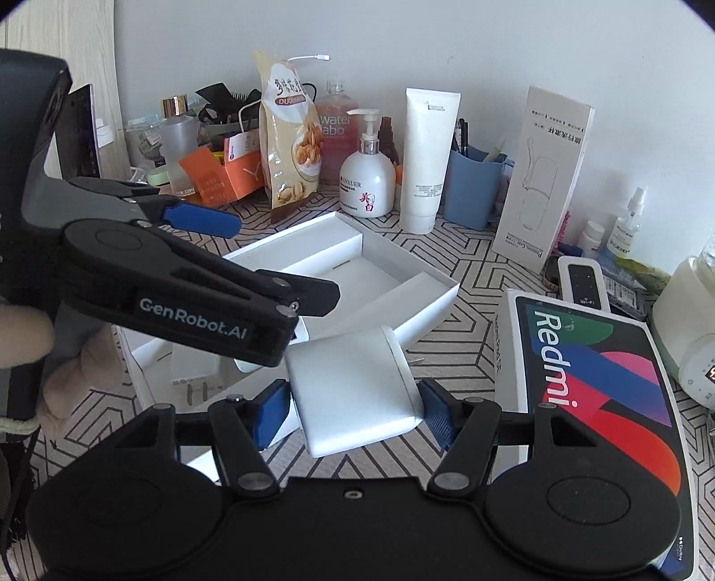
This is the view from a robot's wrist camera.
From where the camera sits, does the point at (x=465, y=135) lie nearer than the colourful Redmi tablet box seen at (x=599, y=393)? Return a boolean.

False

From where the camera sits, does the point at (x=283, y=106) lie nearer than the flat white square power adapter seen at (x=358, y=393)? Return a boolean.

False

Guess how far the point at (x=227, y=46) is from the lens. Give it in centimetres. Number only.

48.1

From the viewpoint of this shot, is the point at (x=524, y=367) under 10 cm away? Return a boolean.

False

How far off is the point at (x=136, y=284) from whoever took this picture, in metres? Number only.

0.077

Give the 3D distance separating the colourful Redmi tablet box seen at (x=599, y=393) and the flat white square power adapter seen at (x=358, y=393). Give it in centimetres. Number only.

19.2

